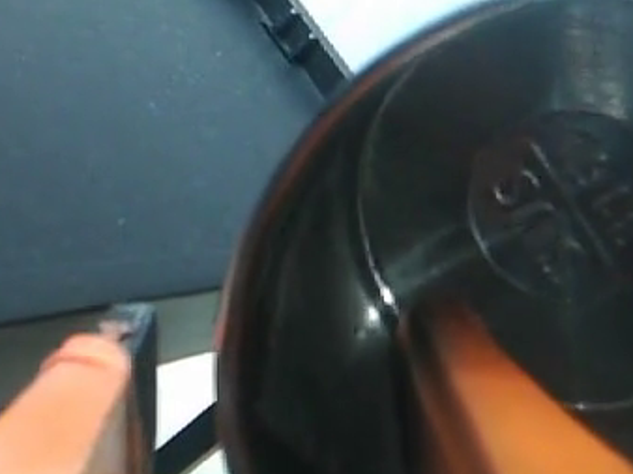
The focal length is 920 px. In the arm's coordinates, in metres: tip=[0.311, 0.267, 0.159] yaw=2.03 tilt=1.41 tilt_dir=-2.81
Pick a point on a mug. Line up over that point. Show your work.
Mug: at (575, 199)
Going straight down, the gripper lands at: (287, 370)
Offset right in the image ~ 0.022 m
Offset up in the image ~ 0.019 m
Image right, in the arm's axes = (cos(yaw), sin(yaw)) = (cos(2.03), sin(2.03)) = (-0.443, 0.896)
Image up, in the arm's axes = (-sin(yaw), cos(yaw)) = (-0.896, -0.443)
Move = offset right * image right + offset up * image up = 0.022 * (-0.443, 0.896) + 0.019 * (-0.896, -0.443) = (-0.027, 0.011) m
Goal = tip + move = (0.311, 0.267) + (-0.027, 0.011) = (0.284, 0.278) m
Distance to move = sqrt((-0.027)**2 + 0.011**2) = 0.029 m
Lined up before the move (within 0.02 m)? 0.029 >= 0.02, so no
